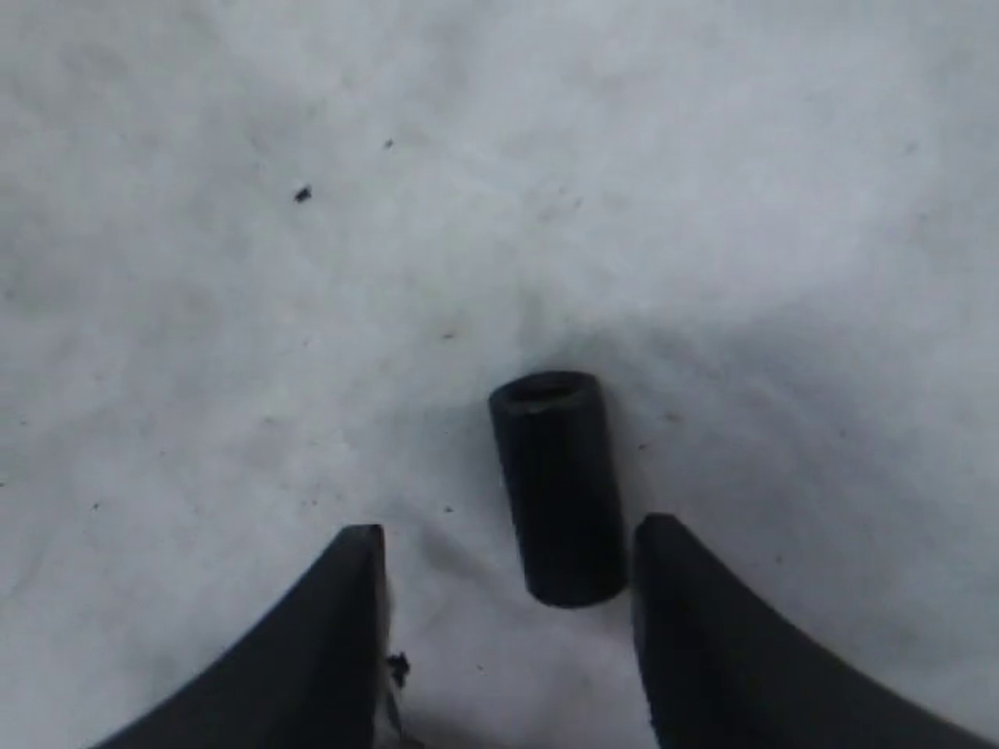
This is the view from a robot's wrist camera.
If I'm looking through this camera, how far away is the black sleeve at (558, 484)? Close to 123 millimeters.
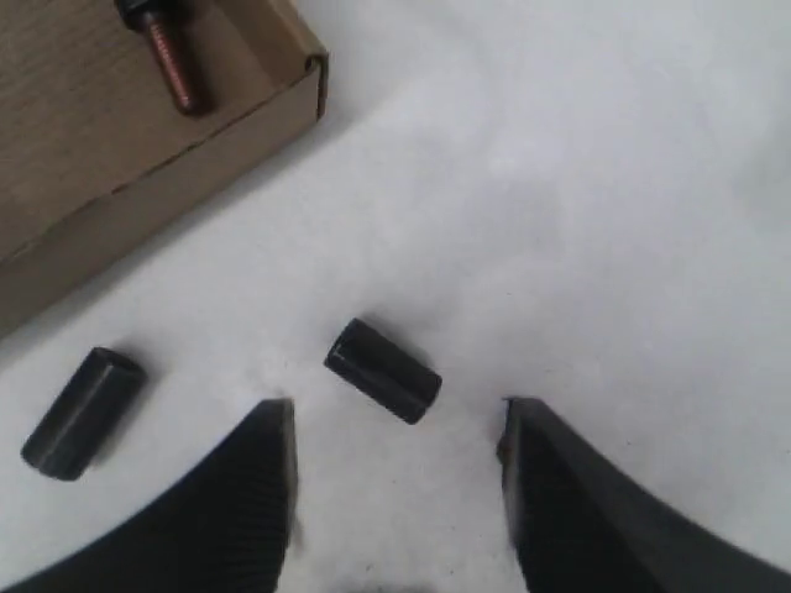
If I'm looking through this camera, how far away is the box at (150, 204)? Close to 156 millimeters.
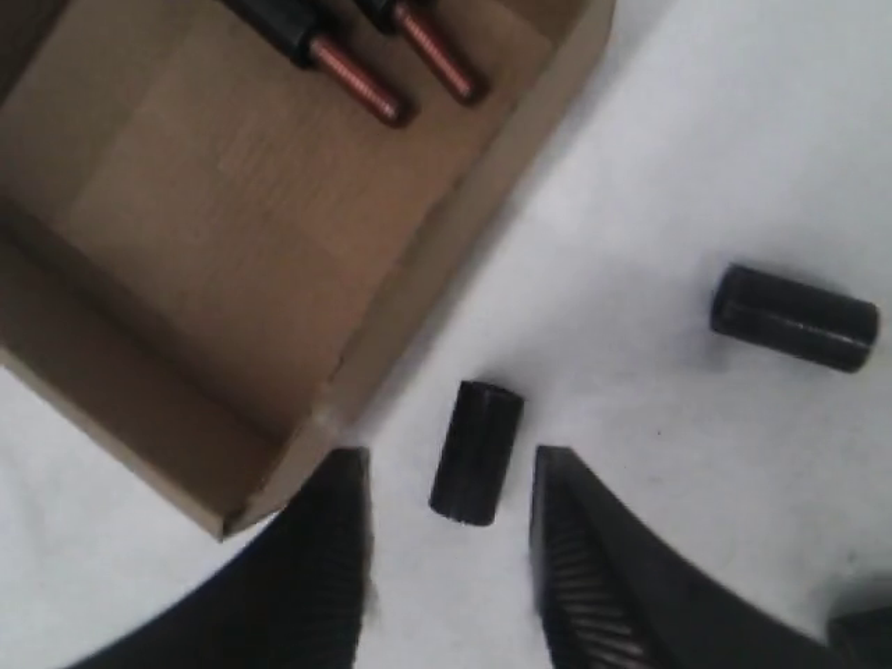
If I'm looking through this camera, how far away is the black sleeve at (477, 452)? Close to 171 millimeters.
